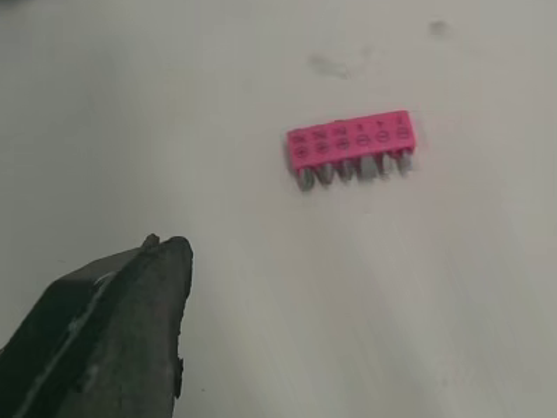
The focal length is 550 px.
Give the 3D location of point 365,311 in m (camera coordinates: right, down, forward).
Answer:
(0.031, 0.036, 0.191)

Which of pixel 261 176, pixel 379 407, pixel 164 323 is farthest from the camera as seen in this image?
pixel 261 176

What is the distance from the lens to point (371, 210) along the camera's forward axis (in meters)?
0.205

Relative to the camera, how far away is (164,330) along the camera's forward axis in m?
0.088

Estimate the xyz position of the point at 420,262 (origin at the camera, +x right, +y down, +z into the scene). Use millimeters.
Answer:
(52, 20, 195)

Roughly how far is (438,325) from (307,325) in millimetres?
46

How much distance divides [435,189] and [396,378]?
2.83 inches

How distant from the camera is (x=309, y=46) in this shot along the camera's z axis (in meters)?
0.233

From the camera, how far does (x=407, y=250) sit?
19.7 centimetres

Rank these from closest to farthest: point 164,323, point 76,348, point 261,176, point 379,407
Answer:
point 76,348 < point 164,323 < point 379,407 < point 261,176

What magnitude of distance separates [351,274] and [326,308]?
1.5cm

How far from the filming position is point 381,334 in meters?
0.187

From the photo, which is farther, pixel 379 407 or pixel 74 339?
pixel 379 407

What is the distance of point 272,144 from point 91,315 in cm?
15.7

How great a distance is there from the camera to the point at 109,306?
69 mm

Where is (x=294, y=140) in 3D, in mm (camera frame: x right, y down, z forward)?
(6, -25, 201)

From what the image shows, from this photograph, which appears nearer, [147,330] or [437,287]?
[147,330]

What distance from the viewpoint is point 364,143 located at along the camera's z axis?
20.3 centimetres

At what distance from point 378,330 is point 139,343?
12.6 centimetres

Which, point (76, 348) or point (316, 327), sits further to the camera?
point (316, 327)

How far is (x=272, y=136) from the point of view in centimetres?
21.9

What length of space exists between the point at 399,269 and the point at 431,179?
3.8 cm

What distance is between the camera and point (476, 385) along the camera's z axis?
0.568 feet
